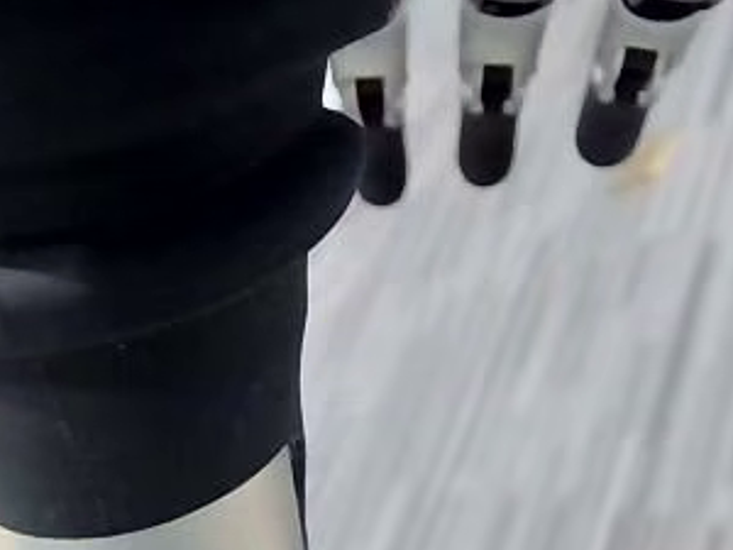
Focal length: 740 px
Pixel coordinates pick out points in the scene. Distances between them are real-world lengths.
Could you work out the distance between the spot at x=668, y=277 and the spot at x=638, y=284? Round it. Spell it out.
Six centimetres

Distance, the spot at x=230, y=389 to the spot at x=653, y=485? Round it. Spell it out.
Ninety-four centimetres

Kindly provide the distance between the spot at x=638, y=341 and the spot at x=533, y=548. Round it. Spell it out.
Thirty-three centimetres

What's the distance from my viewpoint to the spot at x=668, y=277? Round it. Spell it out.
One hundred five centimetres

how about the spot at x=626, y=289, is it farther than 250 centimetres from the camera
No

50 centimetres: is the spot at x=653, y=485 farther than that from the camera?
Yes

